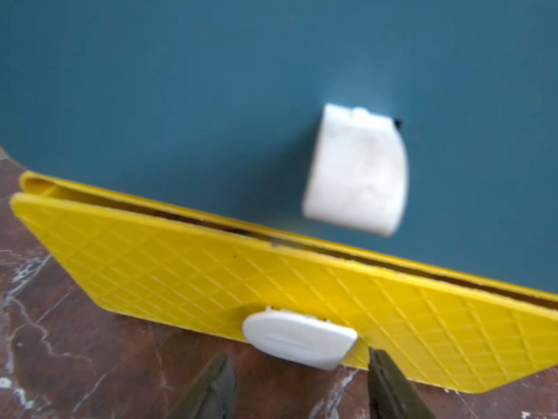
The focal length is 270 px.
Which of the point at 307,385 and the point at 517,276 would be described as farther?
the point at 307,385

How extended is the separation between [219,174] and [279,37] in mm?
31

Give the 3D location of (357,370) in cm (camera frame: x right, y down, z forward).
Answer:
(3.9, 7.3, 12.5)

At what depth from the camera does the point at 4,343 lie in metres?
0.12

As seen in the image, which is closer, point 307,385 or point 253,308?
point 253,308

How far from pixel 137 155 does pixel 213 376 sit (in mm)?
62

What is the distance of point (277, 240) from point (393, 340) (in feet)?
0.19

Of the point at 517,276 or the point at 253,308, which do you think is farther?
the point at 253,308

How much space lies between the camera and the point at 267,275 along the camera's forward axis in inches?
3.12

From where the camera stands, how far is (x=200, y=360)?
0.12 meters

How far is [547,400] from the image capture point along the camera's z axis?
122 millimetres

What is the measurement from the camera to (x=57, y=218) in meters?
0.08

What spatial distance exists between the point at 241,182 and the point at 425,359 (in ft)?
0.31

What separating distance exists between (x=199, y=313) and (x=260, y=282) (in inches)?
1.52

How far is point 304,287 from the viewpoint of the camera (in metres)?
0.08

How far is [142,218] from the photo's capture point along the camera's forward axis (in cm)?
7.4

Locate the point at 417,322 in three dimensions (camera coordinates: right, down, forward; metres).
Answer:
(0.045, 0.034, 0.082)

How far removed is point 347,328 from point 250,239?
0.04 meters

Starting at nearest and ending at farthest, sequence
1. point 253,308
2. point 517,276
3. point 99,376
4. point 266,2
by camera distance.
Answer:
1. point 266,2
2. point 517,276
3. point 253,308
4. point 99,376

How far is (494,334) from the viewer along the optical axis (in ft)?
0.26

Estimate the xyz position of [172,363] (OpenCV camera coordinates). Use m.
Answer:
(-0.047, 0.065, 0.123)

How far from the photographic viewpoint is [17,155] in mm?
72

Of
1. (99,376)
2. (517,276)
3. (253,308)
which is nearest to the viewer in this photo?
(517,276)
